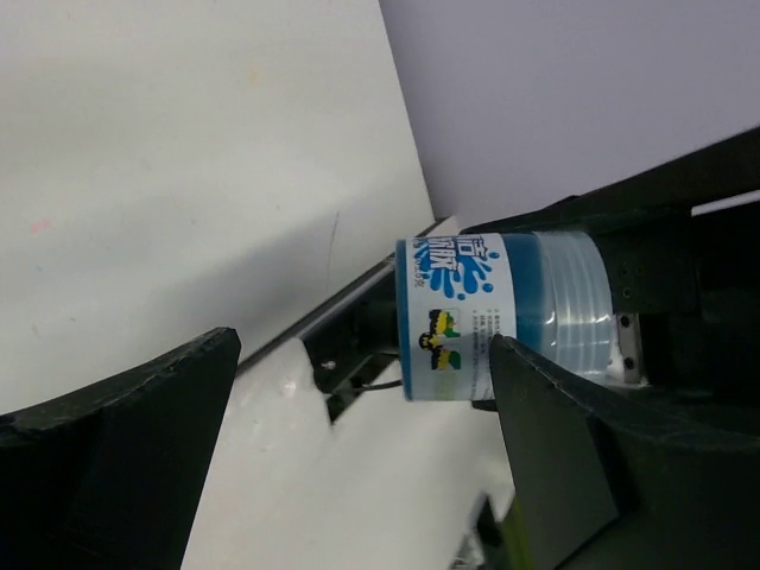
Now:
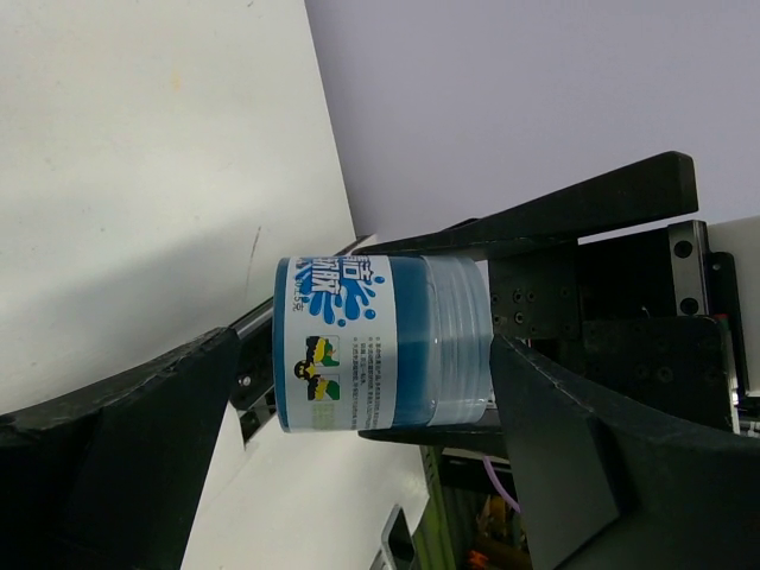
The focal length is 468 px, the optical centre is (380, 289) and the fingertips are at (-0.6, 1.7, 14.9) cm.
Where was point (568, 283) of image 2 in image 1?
[680, 255]
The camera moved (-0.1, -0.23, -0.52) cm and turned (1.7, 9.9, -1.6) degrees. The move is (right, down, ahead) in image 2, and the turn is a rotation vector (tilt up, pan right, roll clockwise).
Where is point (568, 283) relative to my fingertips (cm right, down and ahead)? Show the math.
In image 1: (680, 255)
Lens distortion: small
With the camera's turn undone = (680, 255) rotated by (-1.7, -9.9, 1.6) degrees = (577, 278)
Shift in x = 577 - 568 = 9 px, too small to triangulate
Depth ~ 18.9 cm
Right of the camera = (x - centre x) * depth / focal length = (568 - 380) * 18.9 / 468 = 7.6 cm
Down from the camera = (y - centre y) * depth / focal length = (283 - 289) * 18.9 / 468 = -0.2 cm
From the fingertips = (right, down, depth) - fingertips = (7.6, -0.2, 18.9) - (-0.6, 1.7, 14.9) = (8.2, -1.9, 4.0) cm
Between the fingers? no
